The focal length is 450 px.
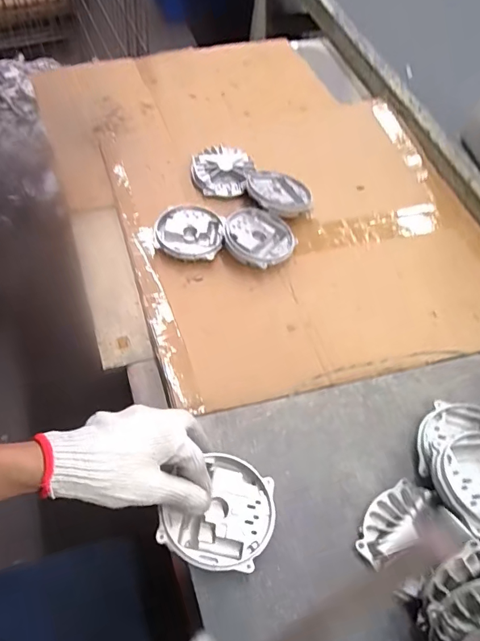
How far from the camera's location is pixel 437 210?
0.884m

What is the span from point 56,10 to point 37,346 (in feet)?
6.000

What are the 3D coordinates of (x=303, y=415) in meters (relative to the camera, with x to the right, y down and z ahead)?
(0.068, 0.114, 0.505)

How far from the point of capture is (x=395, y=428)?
51.2cm

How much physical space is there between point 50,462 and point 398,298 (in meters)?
0.587

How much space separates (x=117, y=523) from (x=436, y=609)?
1.554ft

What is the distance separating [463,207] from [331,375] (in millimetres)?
466

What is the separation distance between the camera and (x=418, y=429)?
0.505 m

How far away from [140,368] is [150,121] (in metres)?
0.584

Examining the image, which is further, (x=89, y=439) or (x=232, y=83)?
(x=232, y=83)

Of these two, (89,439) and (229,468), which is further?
(229,468)

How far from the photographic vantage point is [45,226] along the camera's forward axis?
126.2 cm

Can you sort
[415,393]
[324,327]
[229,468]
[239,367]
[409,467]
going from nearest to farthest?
[229,468] < [409,467] < [415,393] < [239,367] < [324,327]

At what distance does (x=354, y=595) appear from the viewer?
10.03 inches

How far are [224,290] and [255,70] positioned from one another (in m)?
0.602

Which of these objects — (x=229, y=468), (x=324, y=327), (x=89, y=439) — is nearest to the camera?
(x=89, y=439)

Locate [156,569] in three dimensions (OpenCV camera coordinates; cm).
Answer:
(-11.7, 35.3, 56.5)

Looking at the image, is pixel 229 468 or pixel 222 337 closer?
pixel 229 468

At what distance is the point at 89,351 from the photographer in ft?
4.252

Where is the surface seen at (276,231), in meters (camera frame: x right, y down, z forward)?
(0.051, -0.126, 0.779)

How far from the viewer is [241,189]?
832 mm

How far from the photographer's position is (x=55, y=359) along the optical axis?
127.7 cm

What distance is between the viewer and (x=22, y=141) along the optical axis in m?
1.401
